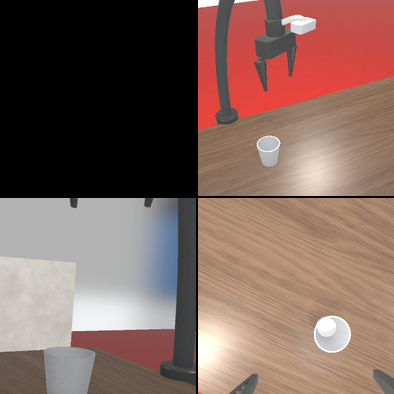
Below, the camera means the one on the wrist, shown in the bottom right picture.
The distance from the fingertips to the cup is 28.3 centimetres.
